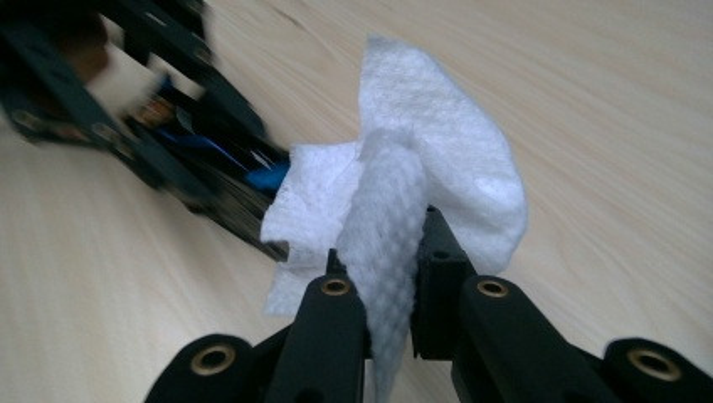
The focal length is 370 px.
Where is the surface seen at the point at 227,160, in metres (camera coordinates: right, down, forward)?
(-0.059, -0.019, 0.169)

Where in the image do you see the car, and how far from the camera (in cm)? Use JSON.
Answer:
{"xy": [219, 168], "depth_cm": 16.6}

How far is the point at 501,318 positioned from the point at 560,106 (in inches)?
9.21

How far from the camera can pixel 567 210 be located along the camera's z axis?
0.196 metres

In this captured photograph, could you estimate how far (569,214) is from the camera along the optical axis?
0.194m

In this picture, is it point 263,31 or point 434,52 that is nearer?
point 434,52

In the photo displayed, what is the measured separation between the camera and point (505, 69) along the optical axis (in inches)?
10.75

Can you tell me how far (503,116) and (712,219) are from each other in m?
0.121

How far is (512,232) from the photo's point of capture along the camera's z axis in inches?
3.92

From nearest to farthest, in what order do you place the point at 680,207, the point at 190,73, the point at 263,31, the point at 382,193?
the point at 382,193
the point at 190,73
the point at 680,207
the point at 263,31

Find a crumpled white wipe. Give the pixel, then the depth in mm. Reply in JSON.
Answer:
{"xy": [438, 158], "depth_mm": 97}

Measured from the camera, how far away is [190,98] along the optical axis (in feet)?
0.570

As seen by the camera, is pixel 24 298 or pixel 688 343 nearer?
pixel 688 343

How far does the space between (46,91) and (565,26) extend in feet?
1.167

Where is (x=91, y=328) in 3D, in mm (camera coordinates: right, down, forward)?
(-123, 59, 168)

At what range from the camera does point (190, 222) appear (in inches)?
7.96

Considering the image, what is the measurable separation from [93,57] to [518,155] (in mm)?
237

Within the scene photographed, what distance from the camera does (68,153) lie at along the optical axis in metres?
0.240

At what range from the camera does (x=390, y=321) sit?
76mm
